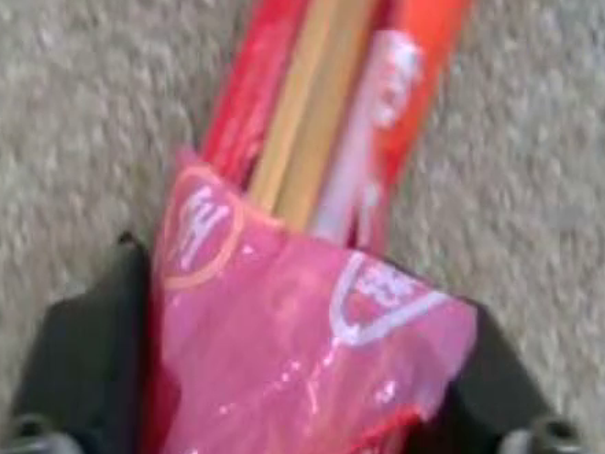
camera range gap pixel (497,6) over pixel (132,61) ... 2.6 cm
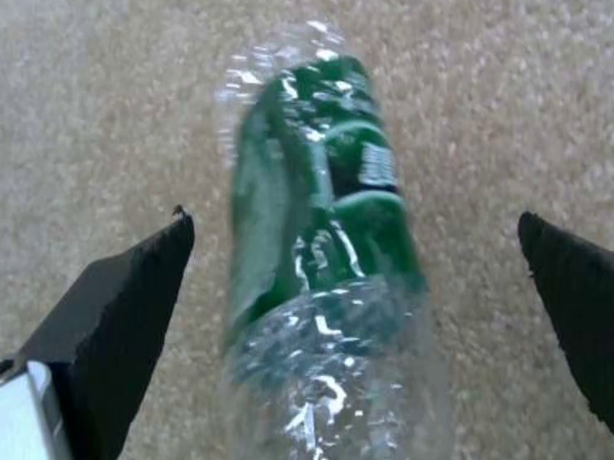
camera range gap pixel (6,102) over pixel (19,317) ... 11.3 cm
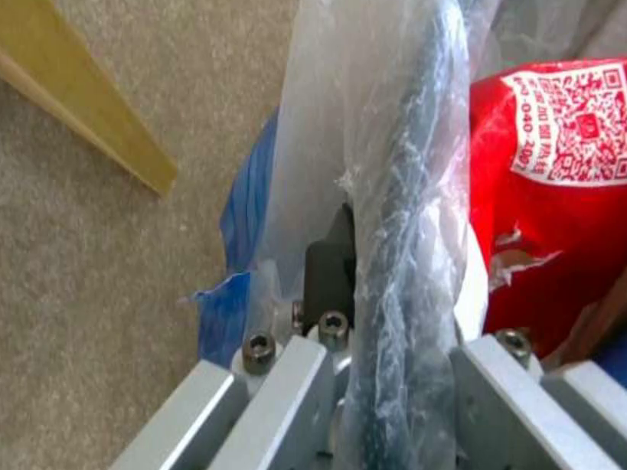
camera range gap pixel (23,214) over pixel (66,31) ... 18.2 cm
